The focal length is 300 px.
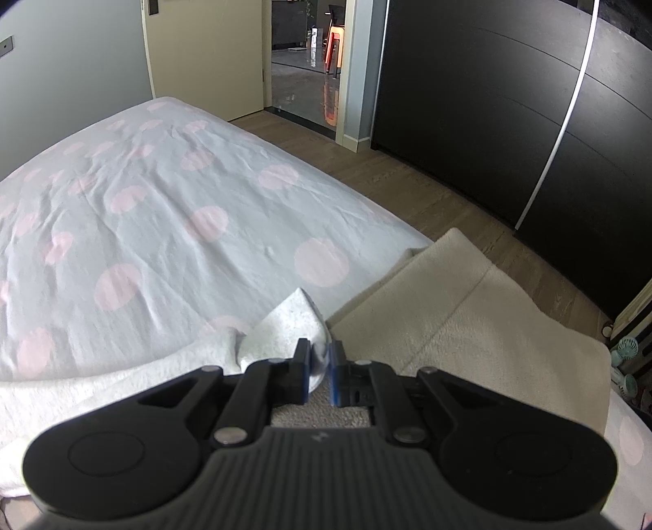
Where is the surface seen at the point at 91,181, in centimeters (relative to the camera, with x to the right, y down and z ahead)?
(-46.6, -16.9, 45.3)

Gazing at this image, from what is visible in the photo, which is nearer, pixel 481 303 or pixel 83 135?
pixel 481 303

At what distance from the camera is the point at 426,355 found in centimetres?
19.2

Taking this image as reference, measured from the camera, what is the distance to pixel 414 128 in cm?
127.3

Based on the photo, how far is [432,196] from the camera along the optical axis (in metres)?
1.232

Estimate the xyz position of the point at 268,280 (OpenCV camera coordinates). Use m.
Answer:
(-0.062, 0.017, 0.326)

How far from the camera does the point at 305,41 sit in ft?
11.326

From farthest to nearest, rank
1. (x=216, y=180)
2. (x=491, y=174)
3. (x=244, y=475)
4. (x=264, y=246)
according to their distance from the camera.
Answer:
(x=491, y=174) > (x=216, y=180) > (x=264, y=246) > (x=244, y=475)

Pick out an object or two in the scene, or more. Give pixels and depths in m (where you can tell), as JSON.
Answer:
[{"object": "bed sheet", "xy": [163, 224], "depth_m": 0.375}, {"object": "white sweatshirt fabric", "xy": [285, 326]}, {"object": "cream blanket", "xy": [469, 326], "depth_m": 0.214}]

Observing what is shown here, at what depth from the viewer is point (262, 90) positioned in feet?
6.238

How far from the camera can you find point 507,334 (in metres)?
0.211

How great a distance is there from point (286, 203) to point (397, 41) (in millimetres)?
1176

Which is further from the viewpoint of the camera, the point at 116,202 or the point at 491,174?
the point at 491,174

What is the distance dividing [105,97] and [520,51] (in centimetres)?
200.1

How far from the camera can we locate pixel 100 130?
65.0cm

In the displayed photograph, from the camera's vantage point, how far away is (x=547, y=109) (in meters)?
0.756

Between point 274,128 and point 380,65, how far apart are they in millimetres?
768

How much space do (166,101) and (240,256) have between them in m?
0.810
